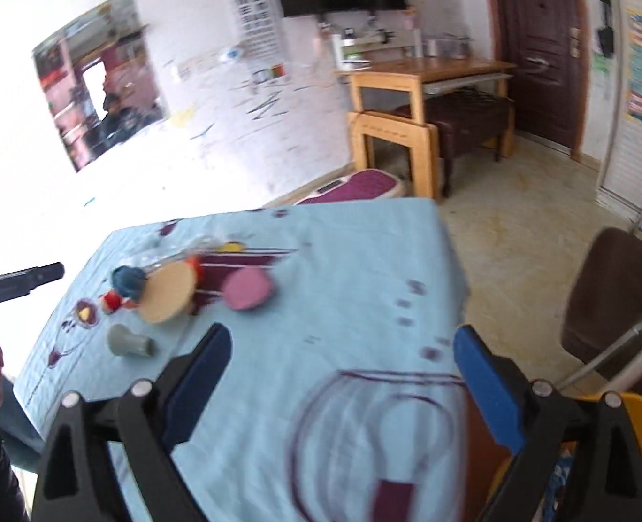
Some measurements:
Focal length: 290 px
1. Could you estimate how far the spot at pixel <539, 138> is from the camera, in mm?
It's roughly 1832 mm from the lens.
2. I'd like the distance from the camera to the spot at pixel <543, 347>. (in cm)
Roughly 78.7 cm.
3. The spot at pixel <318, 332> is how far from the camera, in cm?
I'd estimate 22.1 cm.
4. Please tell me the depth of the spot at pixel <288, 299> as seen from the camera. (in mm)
That's 253 mm.
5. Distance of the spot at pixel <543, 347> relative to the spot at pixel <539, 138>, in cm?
It's about 206.4 cm.
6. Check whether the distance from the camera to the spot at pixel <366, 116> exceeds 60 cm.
yes
